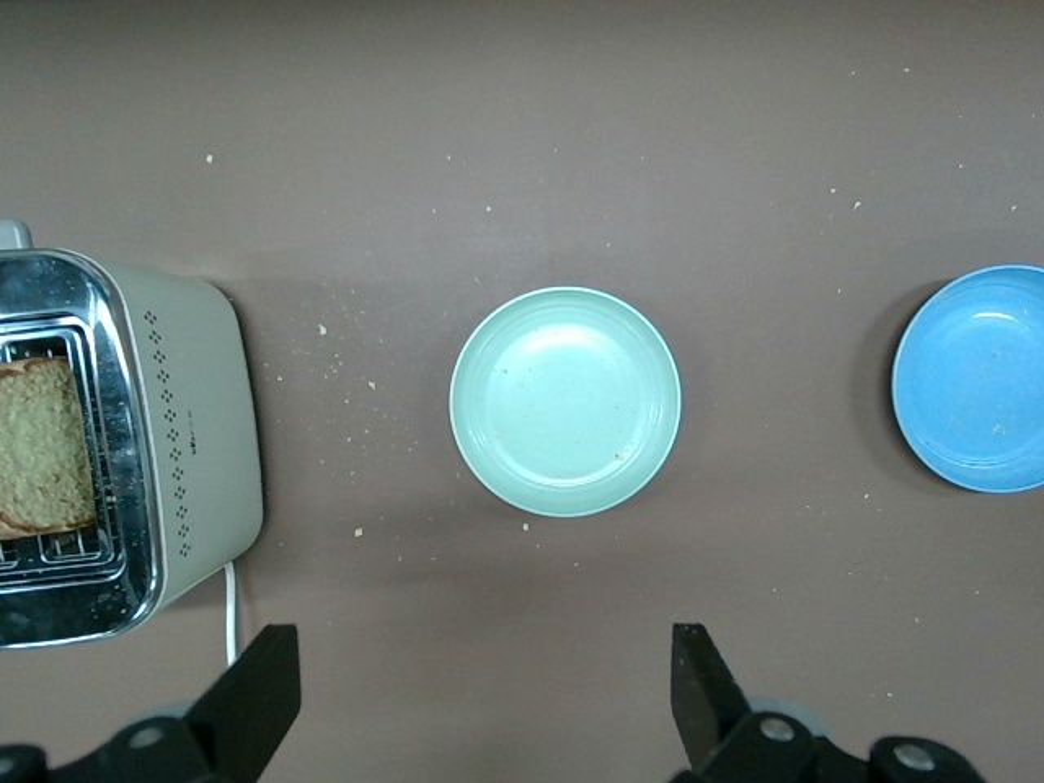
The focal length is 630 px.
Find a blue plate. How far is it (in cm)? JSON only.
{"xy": [969, 359], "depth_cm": 55.7}
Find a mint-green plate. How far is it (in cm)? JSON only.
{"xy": [563, 387], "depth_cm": 55.9}
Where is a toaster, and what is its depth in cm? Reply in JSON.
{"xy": [150, 343], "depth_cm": 40.9}
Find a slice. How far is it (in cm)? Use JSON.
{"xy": [44, 464], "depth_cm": 37.7}
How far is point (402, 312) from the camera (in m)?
0.559
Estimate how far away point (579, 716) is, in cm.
58.6
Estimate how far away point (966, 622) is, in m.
0.581
